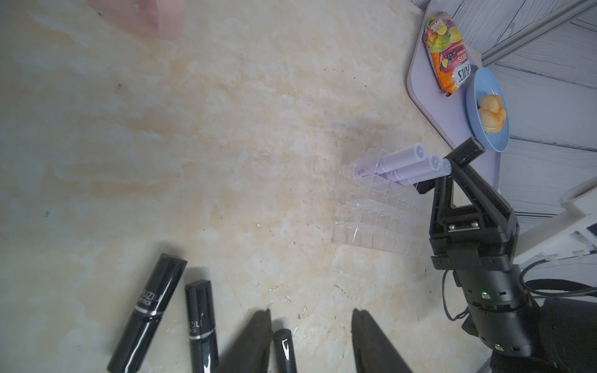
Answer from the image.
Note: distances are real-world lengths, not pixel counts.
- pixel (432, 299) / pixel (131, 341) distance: 40.3 cm.
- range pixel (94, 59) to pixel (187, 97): 6.3 cm.
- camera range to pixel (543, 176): 54.7 cm.
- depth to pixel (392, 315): 30.0 cm.
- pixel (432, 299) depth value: 35.5 cm.
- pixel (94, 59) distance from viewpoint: 16.0 cm.
